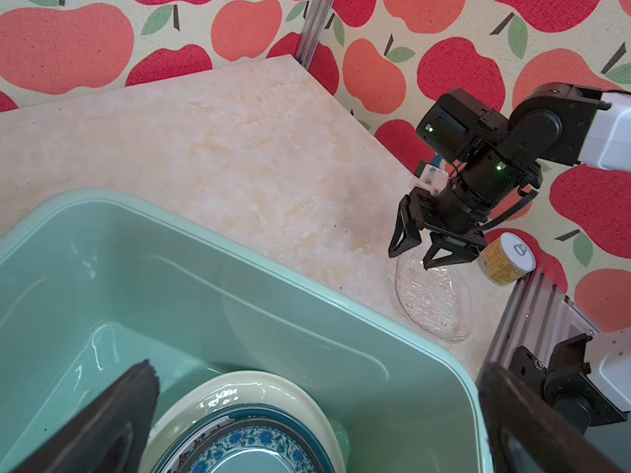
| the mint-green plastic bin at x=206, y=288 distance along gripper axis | 6.3 inches. |
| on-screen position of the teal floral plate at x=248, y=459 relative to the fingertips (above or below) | Below. |
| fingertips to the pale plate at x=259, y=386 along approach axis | 6.4 inches. |
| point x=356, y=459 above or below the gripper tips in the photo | Below. |
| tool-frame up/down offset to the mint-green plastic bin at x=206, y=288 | Down 4.6 inches. |
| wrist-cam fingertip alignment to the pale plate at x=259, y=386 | Left 2.4 inches, then down 9.5 inches. |
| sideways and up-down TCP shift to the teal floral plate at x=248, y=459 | Left 2.4 inches, then down 9.9 inches. |
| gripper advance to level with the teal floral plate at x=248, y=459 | 4.1 inches. |
